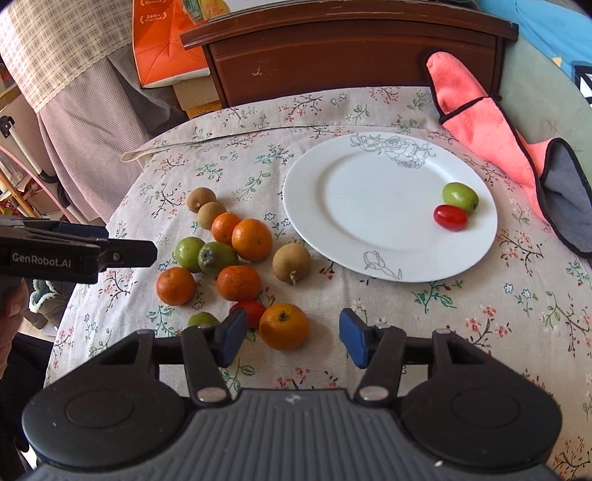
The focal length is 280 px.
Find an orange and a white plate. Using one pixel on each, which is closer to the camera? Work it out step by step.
Orange: at (284, 328), depth ≈ 16.3 cm
White plate: at (362, 196), depth ≈ 25.0 cm
Depths: 16.3 < 25.0
Answer: orange
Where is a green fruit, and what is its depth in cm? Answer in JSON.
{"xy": [457, 194], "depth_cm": 20.6}
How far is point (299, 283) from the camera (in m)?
0.207
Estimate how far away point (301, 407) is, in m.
0.053
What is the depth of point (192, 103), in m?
0.508
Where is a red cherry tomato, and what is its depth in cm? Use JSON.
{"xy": [451, 218], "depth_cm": 20.0}
